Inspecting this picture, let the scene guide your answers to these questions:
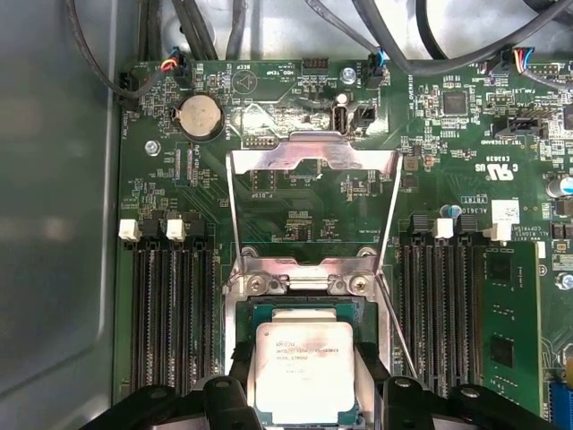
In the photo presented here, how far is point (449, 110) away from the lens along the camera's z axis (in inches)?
6.71

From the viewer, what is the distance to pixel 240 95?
17.3 centimetres

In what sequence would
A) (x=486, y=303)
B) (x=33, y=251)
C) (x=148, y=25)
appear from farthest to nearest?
(x=148, y=25), (x=486, y=303), (x=33, y=251)

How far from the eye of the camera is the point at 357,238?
167 mm

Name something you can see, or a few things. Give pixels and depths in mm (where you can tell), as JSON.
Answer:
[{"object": "green motherboard", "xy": [501, 134], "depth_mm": 168}, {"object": "cpu cover", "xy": [312, 150]}]

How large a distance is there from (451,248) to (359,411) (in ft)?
0.274

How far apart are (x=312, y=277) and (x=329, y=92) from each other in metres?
0.089

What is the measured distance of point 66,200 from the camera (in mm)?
136

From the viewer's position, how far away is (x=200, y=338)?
162 millimetres

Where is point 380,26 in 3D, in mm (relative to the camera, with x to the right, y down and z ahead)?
(37, -74, 136)

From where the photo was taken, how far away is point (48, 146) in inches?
4.92

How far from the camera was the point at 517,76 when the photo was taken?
0.171 metres

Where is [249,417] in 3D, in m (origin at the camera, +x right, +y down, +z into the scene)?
(-0.009, 0.049, 0.087)

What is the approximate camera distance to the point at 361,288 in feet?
0.526

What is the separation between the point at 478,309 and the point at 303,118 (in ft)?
0.391

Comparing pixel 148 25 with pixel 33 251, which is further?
pixel 148 25

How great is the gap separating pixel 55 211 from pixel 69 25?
73 mm
